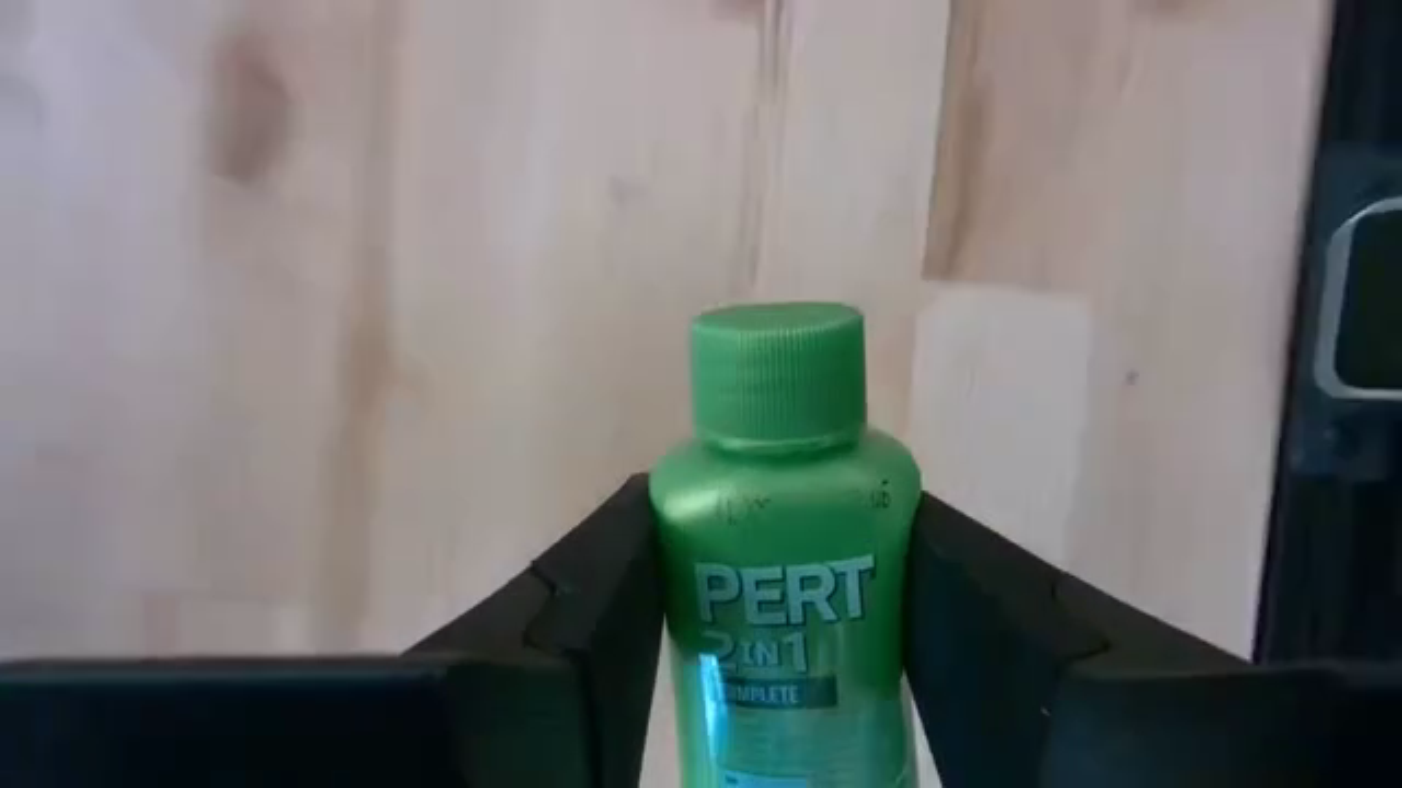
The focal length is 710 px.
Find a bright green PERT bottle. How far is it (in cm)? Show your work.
Pixel: (785, 493)
Edges: (662, 546), (905, 546)
Apparent size = 905 − 662 = 243 px
True size ≈ 3.0 cm
Distance = focal length × true size / apparent size = 710 × 3.0 / 243 = 8.8 cm
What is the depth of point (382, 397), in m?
0.16
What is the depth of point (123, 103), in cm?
15.2
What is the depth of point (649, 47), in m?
0.16
